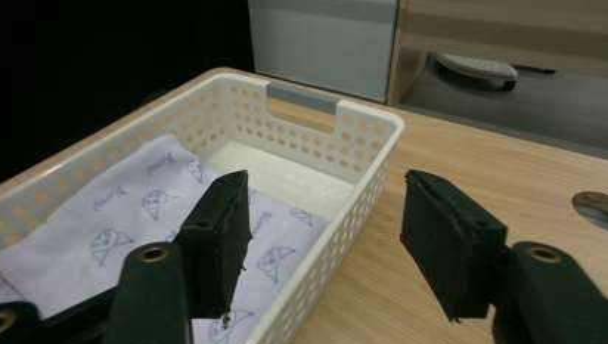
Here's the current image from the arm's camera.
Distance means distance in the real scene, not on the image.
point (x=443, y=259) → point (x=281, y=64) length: 1.560 metres
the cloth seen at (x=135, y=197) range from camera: 0.279 metres
